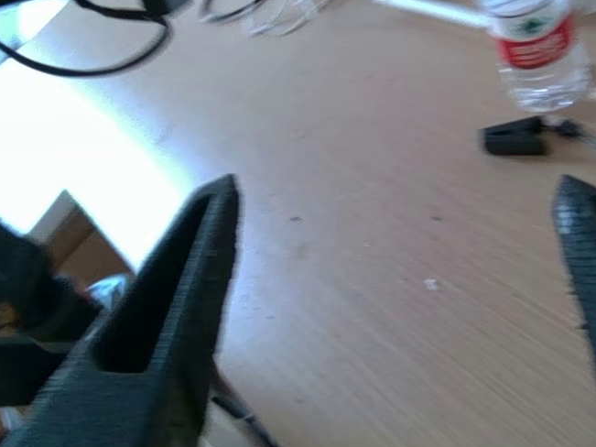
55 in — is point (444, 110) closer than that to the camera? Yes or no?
Yes
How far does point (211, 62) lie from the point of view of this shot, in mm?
About 849 mm
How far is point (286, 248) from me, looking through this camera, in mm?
About 591 mm
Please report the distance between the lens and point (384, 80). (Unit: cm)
About 63.9 cm
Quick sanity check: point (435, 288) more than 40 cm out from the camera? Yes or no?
Yes
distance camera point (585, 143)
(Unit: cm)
About 47.1 cm
